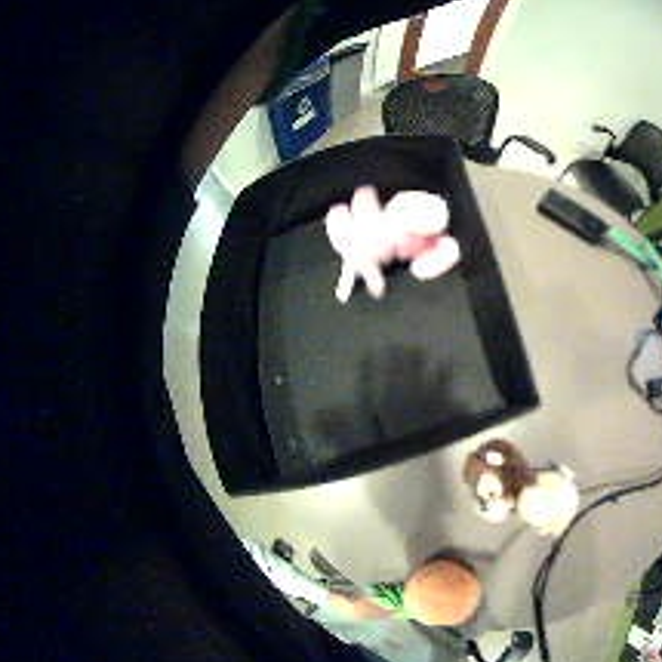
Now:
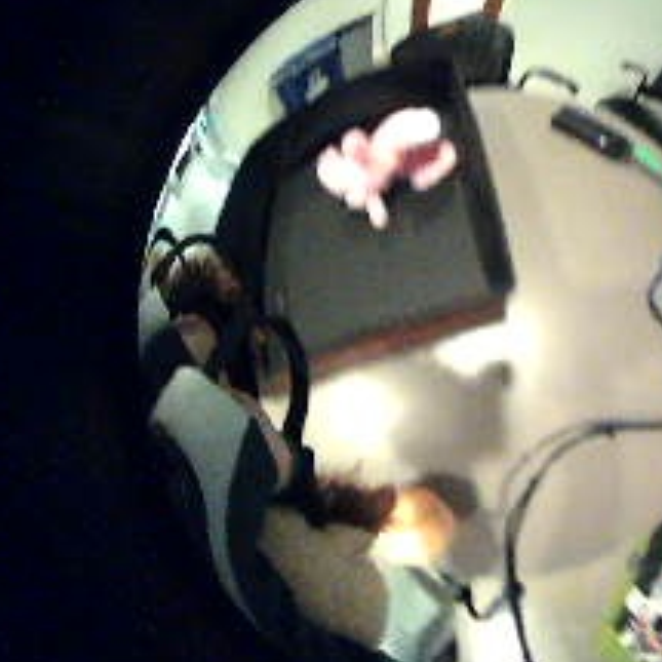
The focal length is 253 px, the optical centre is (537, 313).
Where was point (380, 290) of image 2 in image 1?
[387, 379]
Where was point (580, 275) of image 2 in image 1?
[568, 359]
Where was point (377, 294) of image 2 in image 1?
[384, 382]
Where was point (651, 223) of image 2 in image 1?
[626, 301]
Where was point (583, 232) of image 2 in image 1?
[569, 318]
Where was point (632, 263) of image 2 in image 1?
[612, 342]
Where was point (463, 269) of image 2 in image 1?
[467, 360]
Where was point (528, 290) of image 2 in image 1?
hidden
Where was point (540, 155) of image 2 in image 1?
[528, 241]
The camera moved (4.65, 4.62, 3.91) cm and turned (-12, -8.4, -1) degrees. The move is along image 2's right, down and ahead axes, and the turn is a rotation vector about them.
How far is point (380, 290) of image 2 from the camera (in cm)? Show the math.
Same point in image 1: (387, 379)
Lens distortion: too large to triangulate
Depth by eye ≈ 26.8 cm
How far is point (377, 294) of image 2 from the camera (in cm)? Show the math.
Same point in image 1: (384, 382)
Lens distortion: too large to triangulate
Depth by eye ≈ 26.7 cm
